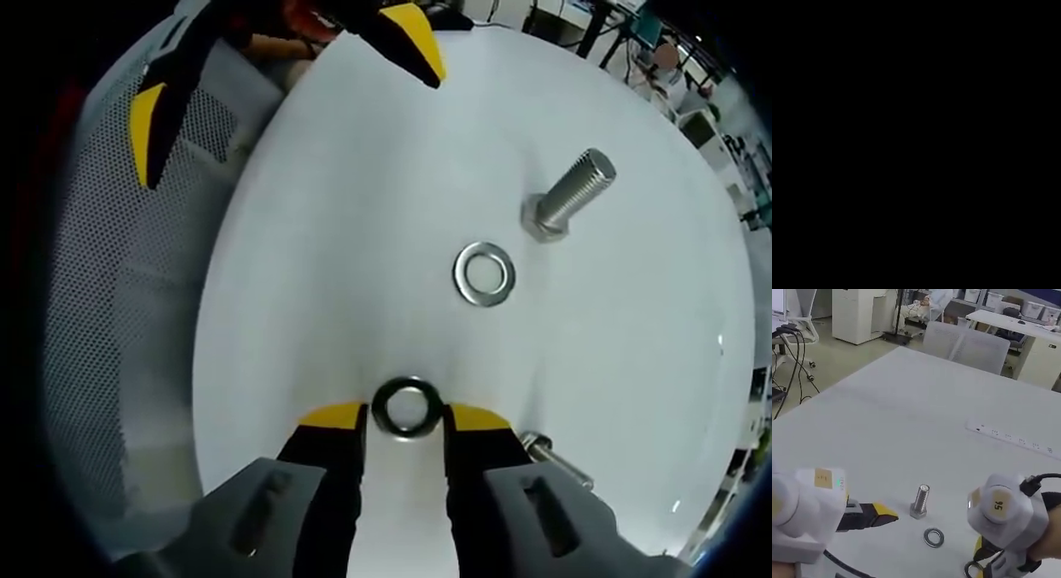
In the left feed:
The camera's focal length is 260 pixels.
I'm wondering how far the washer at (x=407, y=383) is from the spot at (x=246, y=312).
approximately 10.1 cm
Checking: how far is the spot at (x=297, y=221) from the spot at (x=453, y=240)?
approximately 9.2 cm
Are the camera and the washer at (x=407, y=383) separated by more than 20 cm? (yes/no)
no
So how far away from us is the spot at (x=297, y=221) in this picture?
approximately 14.2 cm
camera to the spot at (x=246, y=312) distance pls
approximately 13.4 cm
